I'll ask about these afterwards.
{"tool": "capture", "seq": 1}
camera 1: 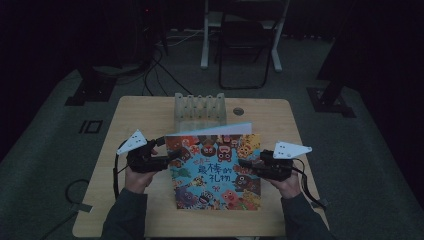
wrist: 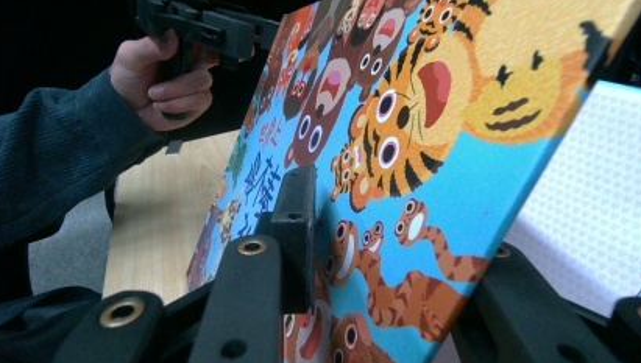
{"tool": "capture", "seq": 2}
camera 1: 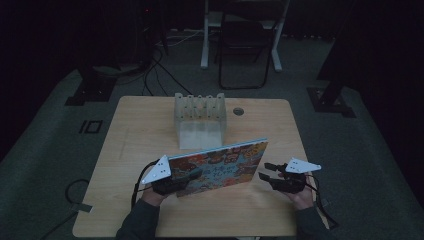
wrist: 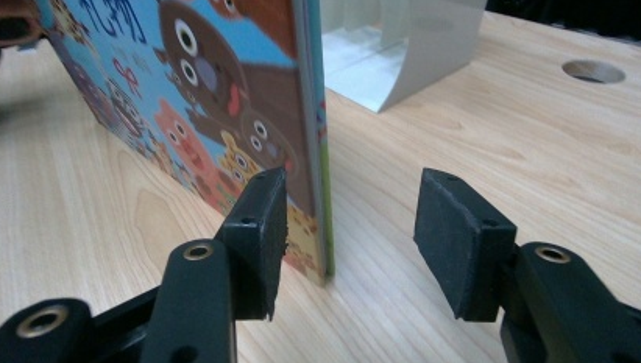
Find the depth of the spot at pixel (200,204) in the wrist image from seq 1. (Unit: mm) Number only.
432

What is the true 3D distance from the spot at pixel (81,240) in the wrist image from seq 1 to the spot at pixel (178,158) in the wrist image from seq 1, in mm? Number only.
1180

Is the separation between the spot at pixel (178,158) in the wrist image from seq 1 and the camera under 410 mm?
no

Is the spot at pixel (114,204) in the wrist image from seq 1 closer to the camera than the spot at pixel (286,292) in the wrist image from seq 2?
no

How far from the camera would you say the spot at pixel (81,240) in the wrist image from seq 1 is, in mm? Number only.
1390

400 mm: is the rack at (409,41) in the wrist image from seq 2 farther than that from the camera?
no

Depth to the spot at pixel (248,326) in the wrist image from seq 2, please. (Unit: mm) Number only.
163

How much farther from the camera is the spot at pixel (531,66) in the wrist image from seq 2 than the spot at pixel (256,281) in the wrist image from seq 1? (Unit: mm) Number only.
273

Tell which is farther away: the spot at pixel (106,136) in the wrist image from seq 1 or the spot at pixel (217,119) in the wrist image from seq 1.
spot at pixel (217,119) in the wrist image from seq 1

